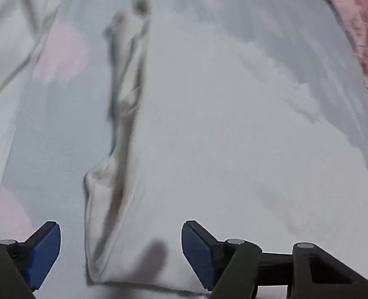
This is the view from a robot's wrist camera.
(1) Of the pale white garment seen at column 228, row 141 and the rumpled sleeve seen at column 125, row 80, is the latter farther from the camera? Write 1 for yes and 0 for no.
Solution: 0
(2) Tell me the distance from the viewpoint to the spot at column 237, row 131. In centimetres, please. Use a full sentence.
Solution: In camera coordinates, the spot at column 237, row 131 has a depth of 27.9 centimetres.
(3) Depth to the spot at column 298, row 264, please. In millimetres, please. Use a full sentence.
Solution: The camera is separated from the spot at column 298, row 264 by 85 millimetres.
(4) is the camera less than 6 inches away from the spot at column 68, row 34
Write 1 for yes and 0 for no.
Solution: 0
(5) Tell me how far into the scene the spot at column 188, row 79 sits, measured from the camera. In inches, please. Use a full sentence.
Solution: The depth of the spot at column 188, row 79 is 10.2 inches.
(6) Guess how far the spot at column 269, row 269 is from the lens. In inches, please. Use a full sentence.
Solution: The camera is separated from the spot at column 269, row 269 by 3.6 inches.
